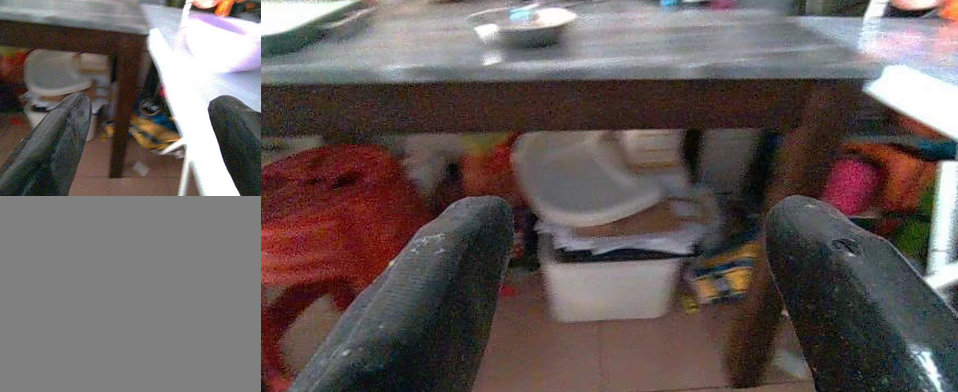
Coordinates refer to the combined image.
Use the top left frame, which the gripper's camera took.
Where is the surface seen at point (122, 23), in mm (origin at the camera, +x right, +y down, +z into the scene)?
(-17, -175, 445)

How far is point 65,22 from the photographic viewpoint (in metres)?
0.423

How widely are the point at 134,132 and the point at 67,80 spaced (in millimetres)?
405

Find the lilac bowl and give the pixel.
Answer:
[230, 44]

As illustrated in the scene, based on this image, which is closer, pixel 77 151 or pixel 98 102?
pixel 77 151

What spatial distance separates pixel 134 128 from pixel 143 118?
62 mm

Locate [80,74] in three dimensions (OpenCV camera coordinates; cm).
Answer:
(-25.6, -12.2, 97.8)

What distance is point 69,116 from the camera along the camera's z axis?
0.074 metres

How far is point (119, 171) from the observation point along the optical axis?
85.4 cm

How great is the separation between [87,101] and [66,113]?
22 mm

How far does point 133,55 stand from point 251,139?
17.42 inches

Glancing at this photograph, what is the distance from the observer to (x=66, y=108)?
0.251 feet

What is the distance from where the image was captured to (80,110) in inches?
3.28

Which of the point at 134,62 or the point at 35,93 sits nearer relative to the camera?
the point at 134,62

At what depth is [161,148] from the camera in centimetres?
85.6

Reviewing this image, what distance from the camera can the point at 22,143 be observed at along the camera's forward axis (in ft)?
0.205

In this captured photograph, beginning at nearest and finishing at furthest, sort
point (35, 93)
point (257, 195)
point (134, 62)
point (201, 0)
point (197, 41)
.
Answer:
point (257, 195), point (197, 41), point (134, 62), point (201, 0), point (35, 93)

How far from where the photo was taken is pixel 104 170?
90.4 cm
